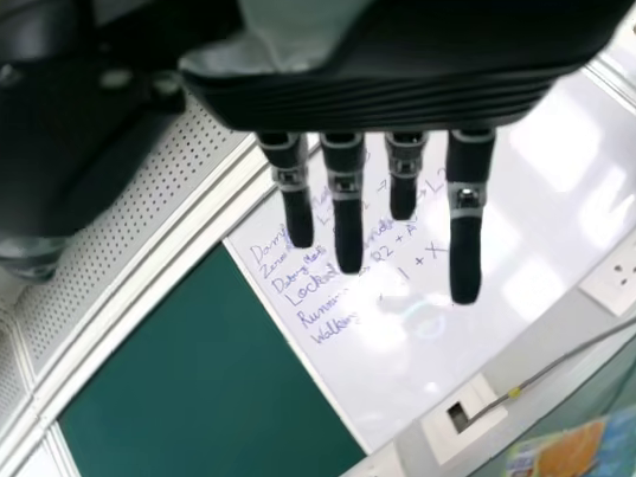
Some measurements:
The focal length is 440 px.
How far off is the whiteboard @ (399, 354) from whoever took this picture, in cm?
That's 64.5 centimeters.

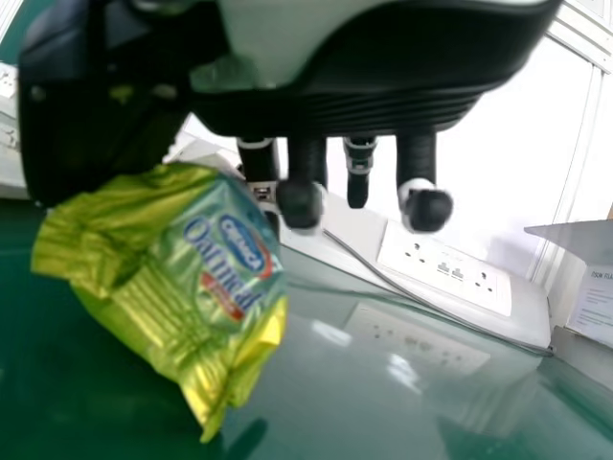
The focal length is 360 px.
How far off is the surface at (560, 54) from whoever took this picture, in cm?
That's 55.7 centimeters.

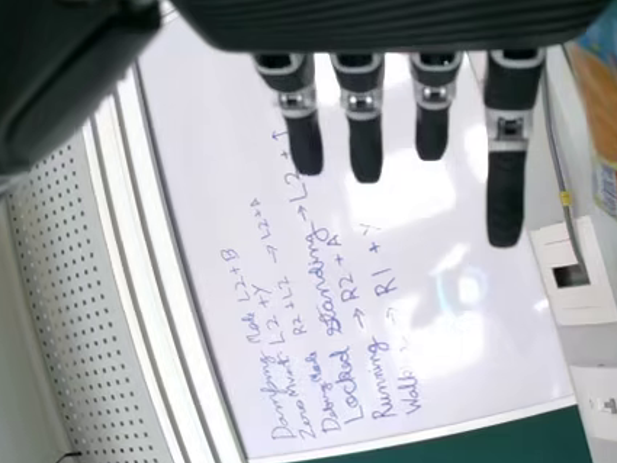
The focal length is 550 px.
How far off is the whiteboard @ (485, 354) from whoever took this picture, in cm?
That's 61.1 centimeters.

